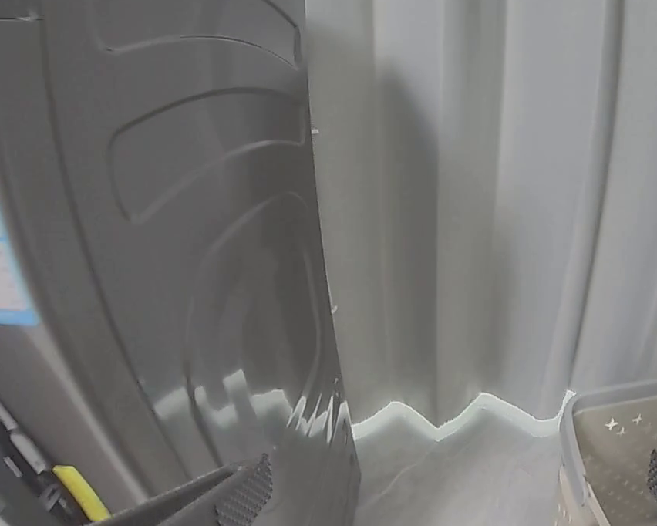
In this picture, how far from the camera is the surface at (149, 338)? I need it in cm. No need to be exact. 21 centimeters.
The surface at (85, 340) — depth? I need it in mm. 170 millimeters.
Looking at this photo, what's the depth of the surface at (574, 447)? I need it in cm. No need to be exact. 33 centimeters.
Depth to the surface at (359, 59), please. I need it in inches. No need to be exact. 23 inches.
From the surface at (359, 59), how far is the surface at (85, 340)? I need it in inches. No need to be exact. 22 inches.
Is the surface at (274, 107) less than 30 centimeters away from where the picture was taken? No.
